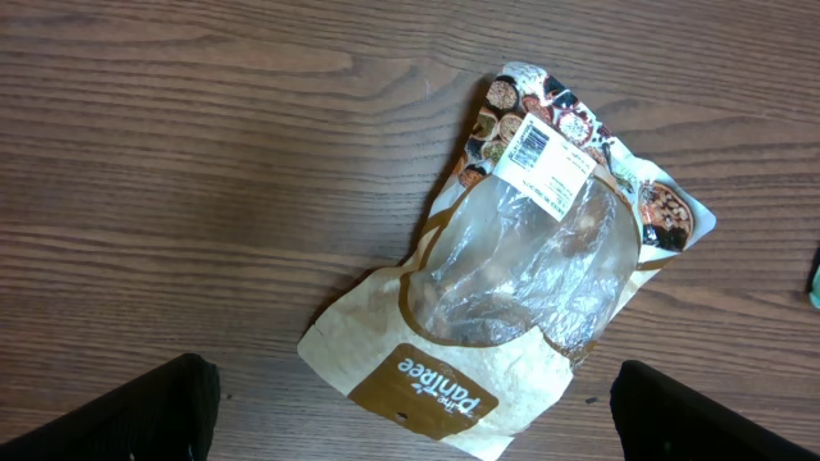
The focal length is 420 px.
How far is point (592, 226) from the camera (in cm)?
22.5
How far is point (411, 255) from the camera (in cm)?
26.3
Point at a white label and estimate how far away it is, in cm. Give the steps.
Position in the image: (545, 167)
Opposite edges: (510, 142), (578, 190)
Apparent size = √((578 − 510)² + (190 − 142)²) = 83 px
True size ≈ 4.4 cm
Depth = focal length × true size / apparent size = 420 × 4.4 / 83 = 22.3 cm
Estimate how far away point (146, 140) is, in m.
0.245
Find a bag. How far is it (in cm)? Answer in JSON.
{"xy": [451, 345], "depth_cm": 22.2}
